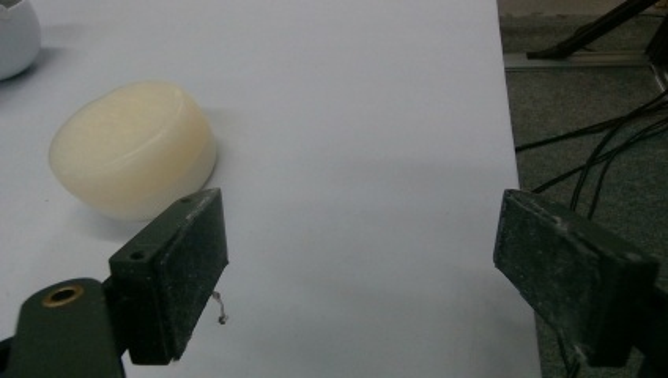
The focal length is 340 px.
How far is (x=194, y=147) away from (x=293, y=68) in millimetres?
91

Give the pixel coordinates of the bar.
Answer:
(133, 148)

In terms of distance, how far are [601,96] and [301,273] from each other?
4.554 feet

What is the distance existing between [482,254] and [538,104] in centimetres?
126.9

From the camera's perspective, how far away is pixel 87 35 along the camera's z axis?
0.31m

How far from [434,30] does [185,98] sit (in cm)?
14.9

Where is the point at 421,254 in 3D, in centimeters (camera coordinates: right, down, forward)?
(3.2, 2.4, 12.4)

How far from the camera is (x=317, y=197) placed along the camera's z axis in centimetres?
14.8

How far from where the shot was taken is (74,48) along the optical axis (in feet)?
0.97

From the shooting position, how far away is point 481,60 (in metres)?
0.18

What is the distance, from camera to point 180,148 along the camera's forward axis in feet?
0.47

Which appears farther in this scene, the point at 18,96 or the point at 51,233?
the point at 18,96

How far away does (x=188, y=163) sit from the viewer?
145mm

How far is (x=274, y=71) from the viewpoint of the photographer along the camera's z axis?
21.1 centimetres

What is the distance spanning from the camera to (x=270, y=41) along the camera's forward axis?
9.19 inches

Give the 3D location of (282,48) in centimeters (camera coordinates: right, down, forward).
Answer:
(-3.3, -9.3, 22.6)

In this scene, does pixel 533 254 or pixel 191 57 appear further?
pixel 191 57

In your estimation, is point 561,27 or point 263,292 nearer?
point 263,292
